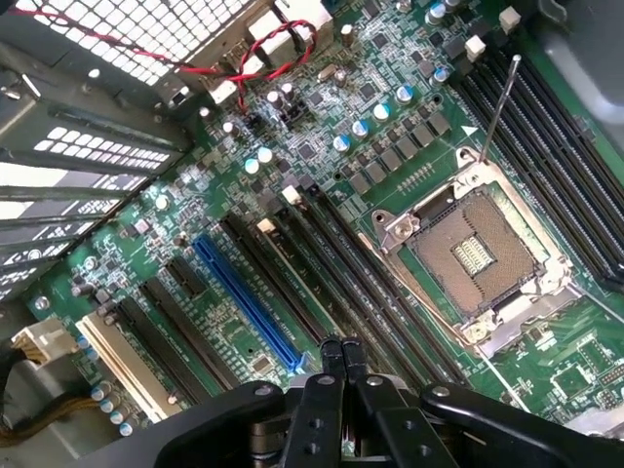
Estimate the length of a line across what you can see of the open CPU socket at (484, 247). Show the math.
Real span ~ 7.7 cm
Edges: (417, 297), (533, 212)
Span in pixels = sqrt((533 - 417)**2 + (297 - 212)**2) = 144 px
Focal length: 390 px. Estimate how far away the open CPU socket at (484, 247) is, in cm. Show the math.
Depth = focal length * real span / span in pixels = 390 * 7.7 / 144 = 20.9 cm
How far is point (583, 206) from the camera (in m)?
0.20
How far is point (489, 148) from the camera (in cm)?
20.5
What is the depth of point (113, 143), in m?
0.15
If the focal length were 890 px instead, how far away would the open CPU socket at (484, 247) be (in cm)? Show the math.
Depth = focal length * real span / span in pixels = 890 * 7.7 / 144 = 47.6 cm
